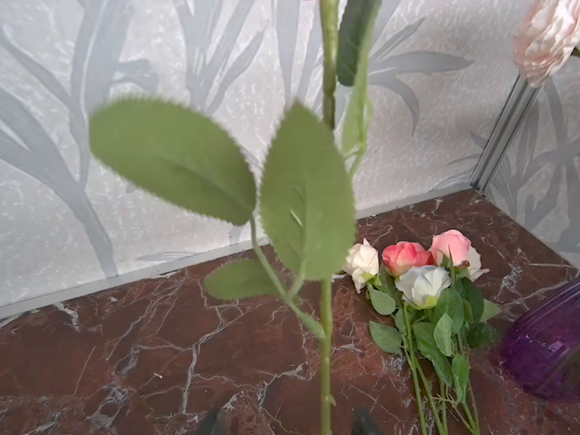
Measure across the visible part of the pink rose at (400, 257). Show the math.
Real size ≈ 6.3 cm
Edges: (385, 264), (423, 248)
Size in the image = √((423 - 385)² + (264 - 248)²) = 41 px
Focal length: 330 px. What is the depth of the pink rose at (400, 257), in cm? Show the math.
Depth = focal length × real size / size in the image = 330 × 6.3 / 41 = 50.7 cm
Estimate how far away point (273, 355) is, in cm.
43.7
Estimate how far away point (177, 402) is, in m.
0.389
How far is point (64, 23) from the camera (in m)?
0.330
